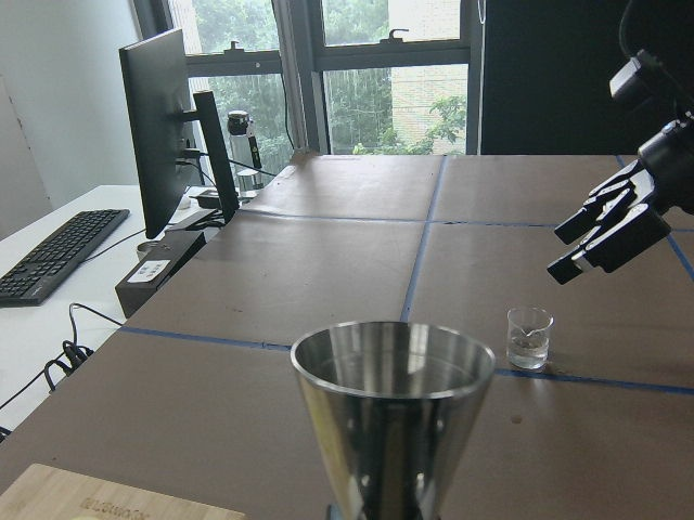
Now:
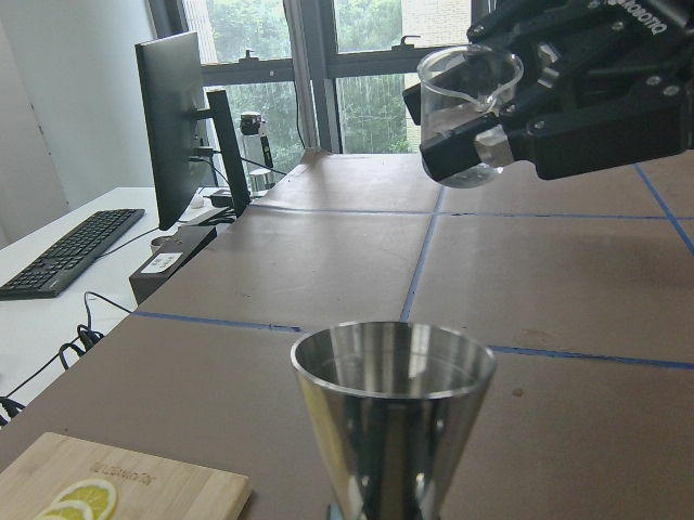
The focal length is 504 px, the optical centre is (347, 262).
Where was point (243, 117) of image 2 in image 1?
[230, 116]
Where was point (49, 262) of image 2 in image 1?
[31, 267]
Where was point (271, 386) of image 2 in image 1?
[266, 411]
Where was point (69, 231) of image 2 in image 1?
[52, 233]
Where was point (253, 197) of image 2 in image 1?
[241, 199]
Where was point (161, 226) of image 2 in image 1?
[146, 231]
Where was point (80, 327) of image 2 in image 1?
[66, 343]
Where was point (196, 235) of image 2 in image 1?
[184, 241]
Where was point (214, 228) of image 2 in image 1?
[202, 232]
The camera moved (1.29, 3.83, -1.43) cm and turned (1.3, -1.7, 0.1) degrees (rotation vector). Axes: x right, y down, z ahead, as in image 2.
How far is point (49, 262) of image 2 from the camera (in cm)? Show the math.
In image 1: (31, 267)
Lens distortion: small
Corrected for the turn = (31, 267) rotated by (-1.3, 1.7, -0.1) degrees = (51, 279)
Parallax in y = 279 - 262 = 17 px
Pixels from centre = 279 - 262 = 17 px
Depth = (focal length * move down - pixels from centre * move ahead) / parallax = (504 * 3.83 - 17 * (-1.43)) / 17 = (1930.32 - (-24.31)) / 17 = 1954.63 / 17 = 115.0 cm
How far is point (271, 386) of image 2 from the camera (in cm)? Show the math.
In image 1: (266, 411)
Lens distortion: small
Corrected for the turn = (266, 411) rotated by (-1.3, 1.7, -0.1) degrees = (281, 423)
Parallax in y = 423 - 386 = 37 px
Pixels from centre = 423 - 262 = 161 px
Depth = (focal length * move down - pixels from centre * move ahead) / parallax = (504 * 3.83 - 161 * (-1.43)) / 37 = (1930.32 - (-230.23)) / 37 = 2160.55 / 37 = 58.4 cm
